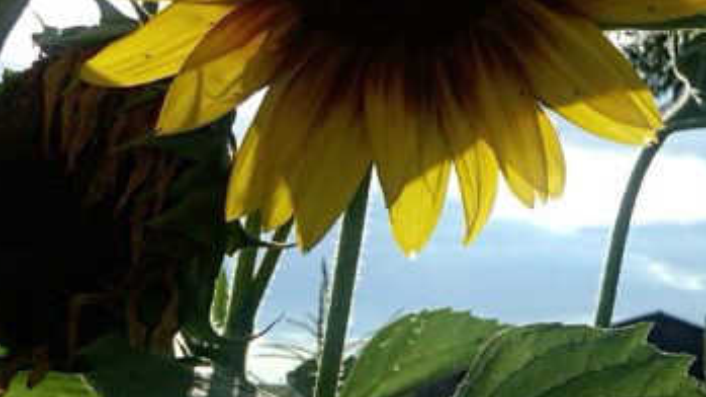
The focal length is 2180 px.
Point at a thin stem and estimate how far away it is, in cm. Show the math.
Position in the image: (622, 235)
Endpoints: (597, 327), (664, 130)
Size in the image = √((664 - 597)² + (327 - 130)²) = 208 px
Actual size ≈ 5.8 cm
Depth = focal length · actual size / size in the image = 2180 · 5.8 / 208 = 60.8 cm
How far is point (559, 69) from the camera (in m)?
0.543
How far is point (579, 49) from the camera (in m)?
0.540
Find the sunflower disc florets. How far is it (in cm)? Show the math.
Position in the image: (71, 217)
Endpoints: (15, 75), (156, 351)
Size in the image = √((156 - 15)² + (351 - 75)²) = 310 px
Actual size ≈ 7.2 cm
Depth = focal length · actual size / size in the image = 2180 · 7.2 / 310 = 50.6 cm
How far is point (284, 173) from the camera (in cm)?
52.7
